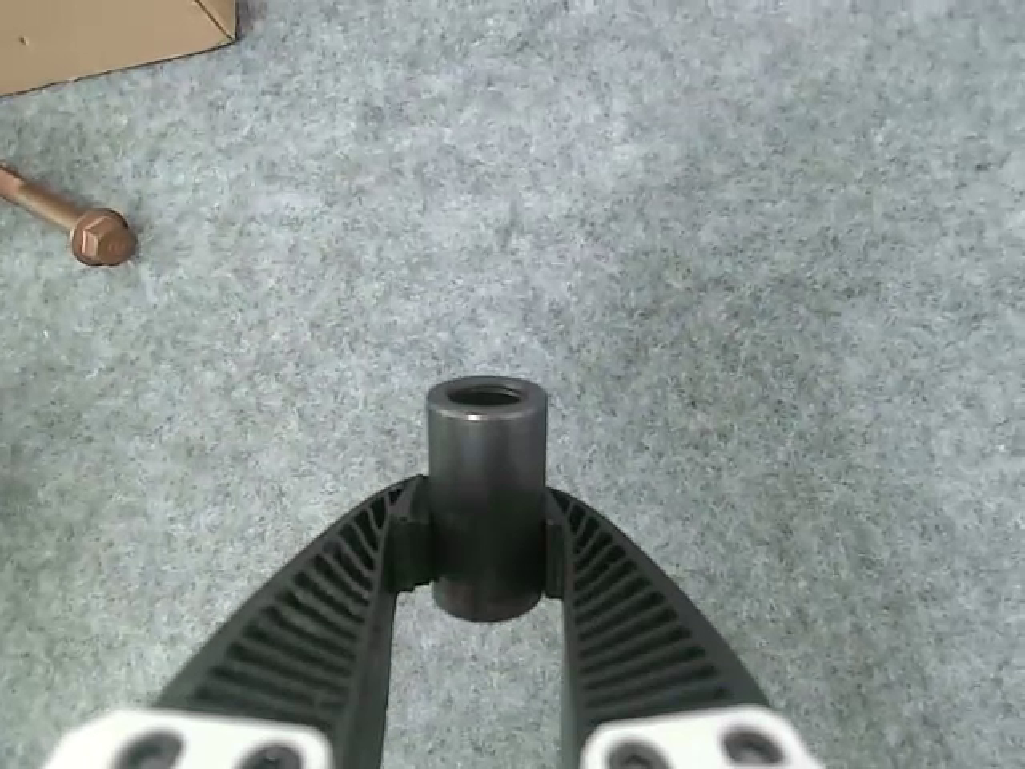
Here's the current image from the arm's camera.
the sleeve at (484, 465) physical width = 1.9 centimetres.
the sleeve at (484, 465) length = 4.2 centimetres.
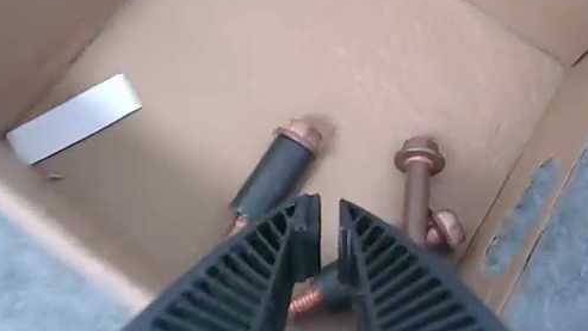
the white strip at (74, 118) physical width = 1.9 centimetres.
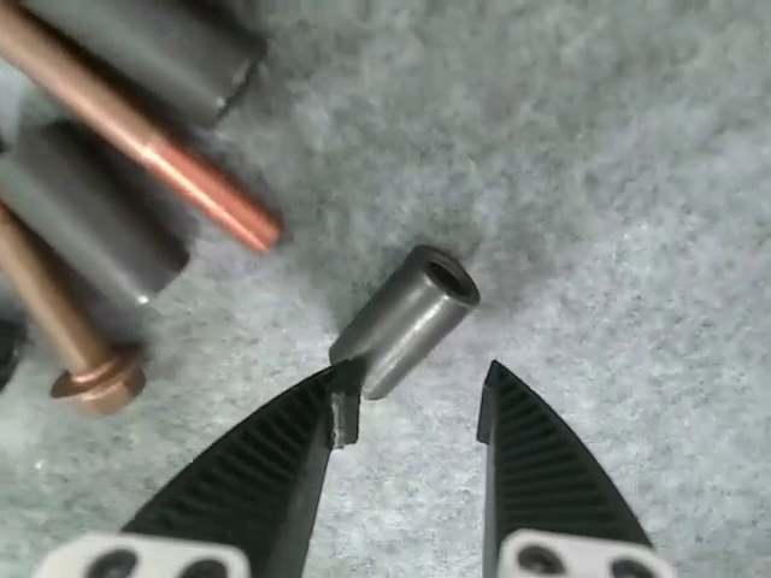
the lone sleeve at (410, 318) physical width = 1.8 centimetres.
